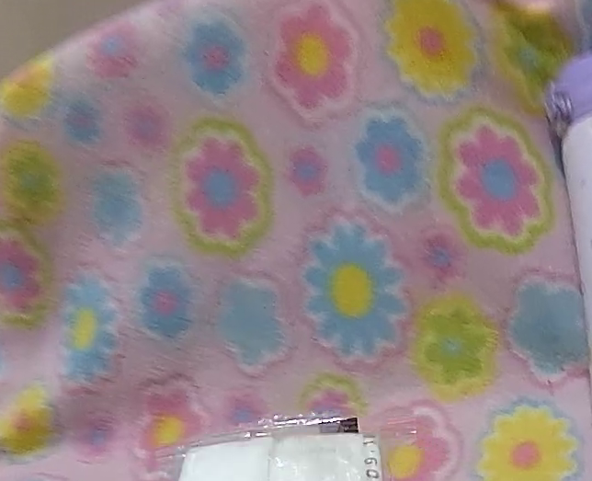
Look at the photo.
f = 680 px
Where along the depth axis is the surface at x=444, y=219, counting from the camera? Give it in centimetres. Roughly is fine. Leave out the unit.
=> 36
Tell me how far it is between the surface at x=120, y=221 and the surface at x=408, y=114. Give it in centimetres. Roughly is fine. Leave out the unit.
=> 19
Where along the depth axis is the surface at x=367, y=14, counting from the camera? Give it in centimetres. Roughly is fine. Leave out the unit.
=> 37
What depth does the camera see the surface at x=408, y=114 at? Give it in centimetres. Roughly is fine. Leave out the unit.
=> 37
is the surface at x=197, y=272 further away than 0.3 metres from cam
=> Yes
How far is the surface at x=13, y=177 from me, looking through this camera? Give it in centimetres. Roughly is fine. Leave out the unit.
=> 44
